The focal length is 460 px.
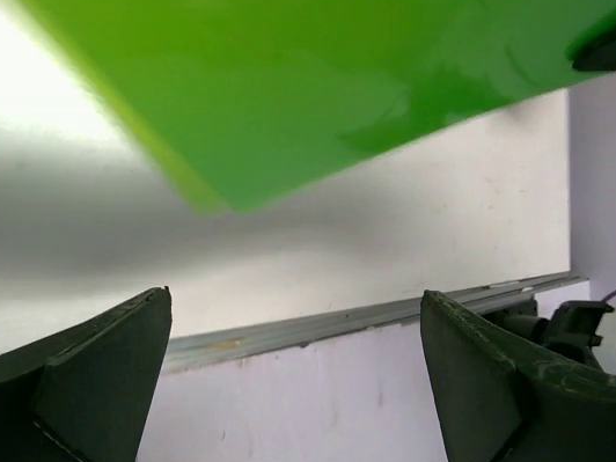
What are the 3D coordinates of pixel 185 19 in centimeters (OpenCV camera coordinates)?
(-3.1, -5.4, 11.8)

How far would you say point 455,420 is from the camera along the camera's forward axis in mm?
110

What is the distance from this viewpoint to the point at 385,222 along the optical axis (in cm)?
49.9

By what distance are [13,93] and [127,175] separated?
0.087 meters

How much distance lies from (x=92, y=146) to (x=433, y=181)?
37.7cm

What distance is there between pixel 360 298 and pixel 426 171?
0.176 metres

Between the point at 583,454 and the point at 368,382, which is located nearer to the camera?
the point at 583,454

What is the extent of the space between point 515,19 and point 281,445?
384mm

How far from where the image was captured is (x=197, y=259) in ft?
1.224

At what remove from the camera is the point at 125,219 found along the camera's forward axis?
34.1 centimetres

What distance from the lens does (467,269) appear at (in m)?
0.586

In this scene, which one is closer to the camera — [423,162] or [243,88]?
[243,88]

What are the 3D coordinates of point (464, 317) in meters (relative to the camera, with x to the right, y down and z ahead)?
(0.039, 0.022, 0.112)

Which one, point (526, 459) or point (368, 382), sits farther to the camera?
point (368, 382)

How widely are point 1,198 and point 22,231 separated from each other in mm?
24

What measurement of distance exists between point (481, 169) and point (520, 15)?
0.470m

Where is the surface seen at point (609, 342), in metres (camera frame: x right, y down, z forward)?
(0.319, 0.118, 0.470)

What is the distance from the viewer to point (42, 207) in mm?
309

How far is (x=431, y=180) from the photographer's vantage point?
0.545 m

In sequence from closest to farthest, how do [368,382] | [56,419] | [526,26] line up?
[56,419], [526,26], [368,382]

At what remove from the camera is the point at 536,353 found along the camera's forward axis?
8.9 cm

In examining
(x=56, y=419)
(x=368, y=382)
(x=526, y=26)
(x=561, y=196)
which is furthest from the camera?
(x=561, y=196)

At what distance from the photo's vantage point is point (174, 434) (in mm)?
356
